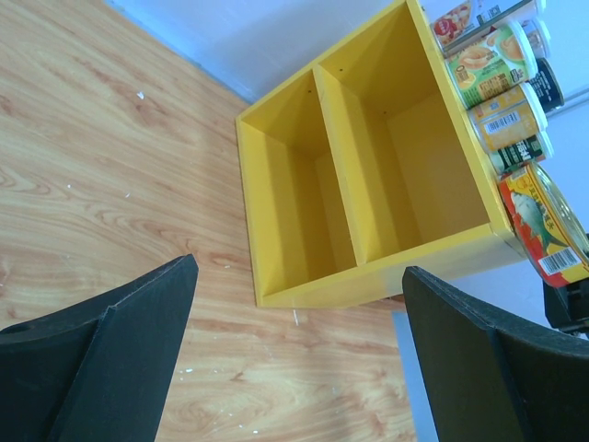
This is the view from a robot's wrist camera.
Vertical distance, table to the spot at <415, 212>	199 mm.
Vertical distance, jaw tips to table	293 mm.
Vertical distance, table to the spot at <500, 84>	394 mm.
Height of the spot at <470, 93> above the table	361 mm.
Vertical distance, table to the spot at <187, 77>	0 mm.
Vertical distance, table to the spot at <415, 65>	301 mm.
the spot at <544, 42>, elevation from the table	464 mm.
